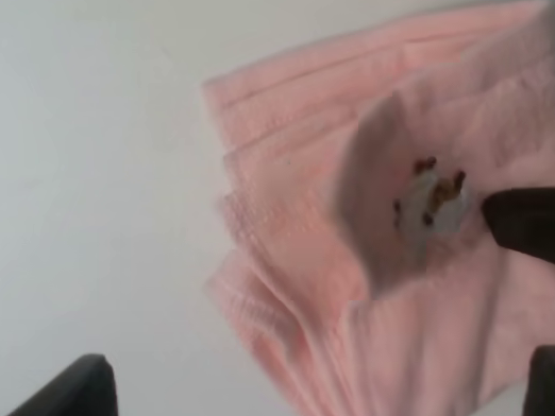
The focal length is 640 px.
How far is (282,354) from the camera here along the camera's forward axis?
241mm

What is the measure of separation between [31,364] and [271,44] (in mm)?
155

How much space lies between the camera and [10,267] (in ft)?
0.816

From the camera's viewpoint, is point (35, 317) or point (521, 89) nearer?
point (521, 89)

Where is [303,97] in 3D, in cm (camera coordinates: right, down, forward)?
(0.9, -4.0, 23.4)

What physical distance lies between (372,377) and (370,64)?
0.110 meters

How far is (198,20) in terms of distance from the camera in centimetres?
22.9

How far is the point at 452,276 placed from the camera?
0.720ft

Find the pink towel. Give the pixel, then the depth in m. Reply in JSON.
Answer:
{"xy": [374, 278], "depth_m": 0.215}

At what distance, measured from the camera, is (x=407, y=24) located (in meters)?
0.226

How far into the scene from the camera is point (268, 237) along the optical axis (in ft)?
0.771

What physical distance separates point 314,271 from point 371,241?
3.0cm

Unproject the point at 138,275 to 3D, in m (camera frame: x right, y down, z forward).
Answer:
(-0.054, 0.026, 0.251)

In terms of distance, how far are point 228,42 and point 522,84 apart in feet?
0.329

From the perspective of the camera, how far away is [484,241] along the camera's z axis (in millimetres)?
217

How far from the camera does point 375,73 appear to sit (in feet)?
0.745
